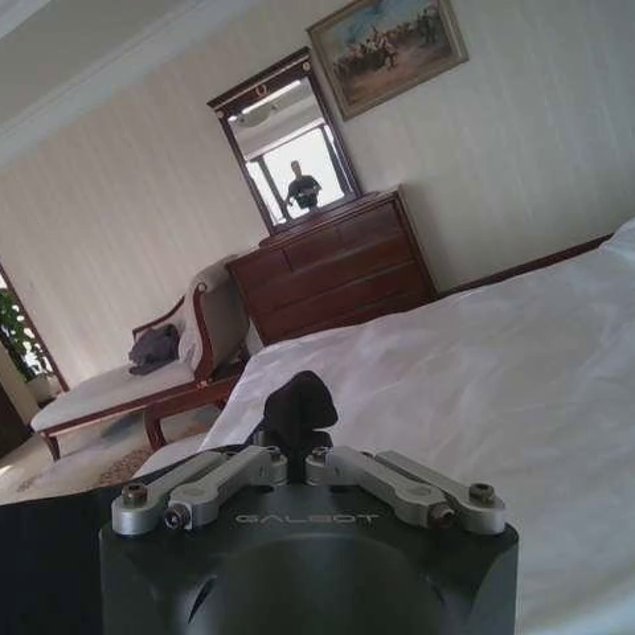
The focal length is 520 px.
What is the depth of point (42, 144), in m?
3.97
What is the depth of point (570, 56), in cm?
290.3
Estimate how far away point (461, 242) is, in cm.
338.7
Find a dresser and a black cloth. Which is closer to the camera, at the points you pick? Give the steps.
Dresser: at (347, 267), depth ≈ 315.2 cm
Black cloth: at (154, 351), depth ≈ 363.8 cm
Compare the depths: 315.2 < 363.8
Answer: dresser
